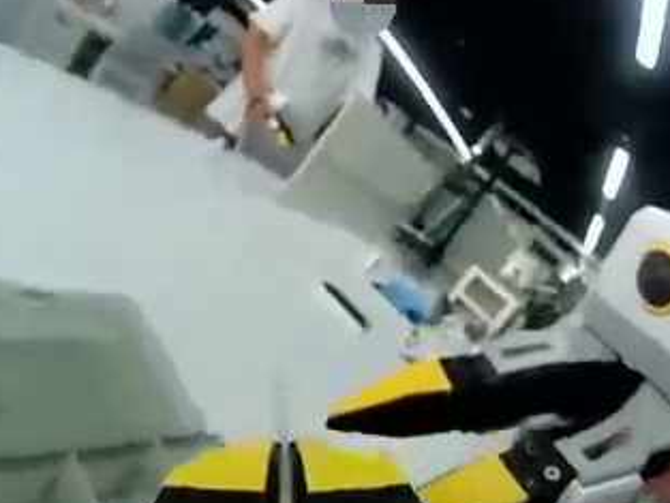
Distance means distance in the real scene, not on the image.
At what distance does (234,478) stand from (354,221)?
1485mm

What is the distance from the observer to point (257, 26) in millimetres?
1499

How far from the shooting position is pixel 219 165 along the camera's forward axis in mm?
1128

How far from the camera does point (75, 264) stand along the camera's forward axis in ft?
1.210

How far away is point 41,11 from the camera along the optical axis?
89.9 centimetres

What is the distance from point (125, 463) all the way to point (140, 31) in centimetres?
314.6

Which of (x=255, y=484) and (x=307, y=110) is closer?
(x=255, y=484)

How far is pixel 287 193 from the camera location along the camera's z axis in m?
1.210

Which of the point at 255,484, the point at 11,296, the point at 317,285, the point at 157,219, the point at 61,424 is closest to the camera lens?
the point at 255,484

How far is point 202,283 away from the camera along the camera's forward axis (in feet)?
1.698

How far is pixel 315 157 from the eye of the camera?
1.190 meters

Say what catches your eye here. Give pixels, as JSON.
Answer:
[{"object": "divider", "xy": [281, 499]}]

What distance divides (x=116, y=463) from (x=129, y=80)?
3169 mm

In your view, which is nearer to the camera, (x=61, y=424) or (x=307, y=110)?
(x=61, y=424)

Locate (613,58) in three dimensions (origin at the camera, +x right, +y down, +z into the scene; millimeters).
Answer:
(2174, -1426, 2774)

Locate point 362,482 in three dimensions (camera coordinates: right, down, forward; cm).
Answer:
(0.7, 4.6, 8.3)

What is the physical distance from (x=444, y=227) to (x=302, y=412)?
182.6 cm

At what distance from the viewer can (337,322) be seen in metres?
0.722
